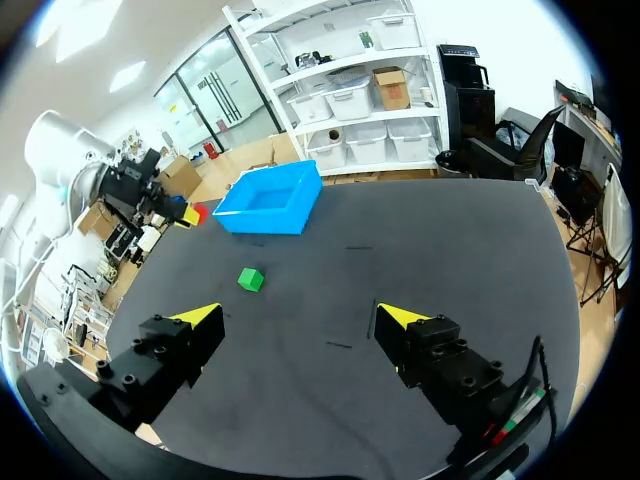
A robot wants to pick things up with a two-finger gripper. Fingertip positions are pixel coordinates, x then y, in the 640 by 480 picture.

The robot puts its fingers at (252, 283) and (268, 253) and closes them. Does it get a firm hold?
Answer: No

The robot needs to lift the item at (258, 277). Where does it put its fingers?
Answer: [[240, 298], [266, 266]]

